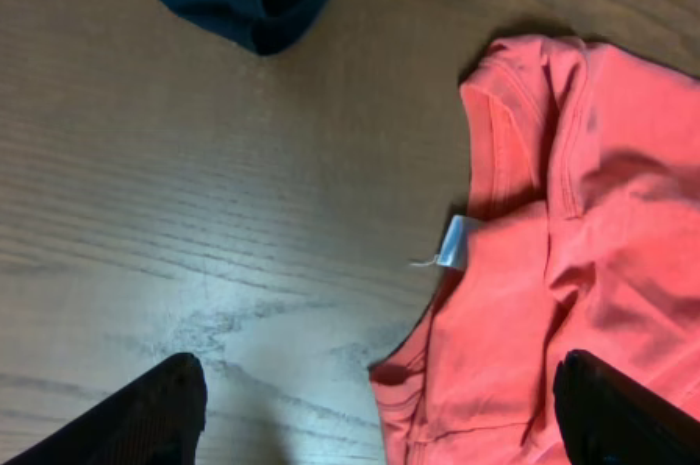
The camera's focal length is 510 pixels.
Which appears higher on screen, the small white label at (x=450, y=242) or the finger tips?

In the image, the small white label at (x=450, y=242) appears higher than the finger tips.

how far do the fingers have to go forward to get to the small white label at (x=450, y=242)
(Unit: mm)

That'd be 187 mm.

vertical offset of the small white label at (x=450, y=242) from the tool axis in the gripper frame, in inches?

Shift 3.2 in down.

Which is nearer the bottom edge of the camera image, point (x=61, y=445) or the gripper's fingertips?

Point (x=61, y=445) is nearer the bottom of the camera image than the gripper's fingertips.

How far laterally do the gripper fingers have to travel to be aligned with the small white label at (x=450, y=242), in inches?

Something like 1.6 in right.

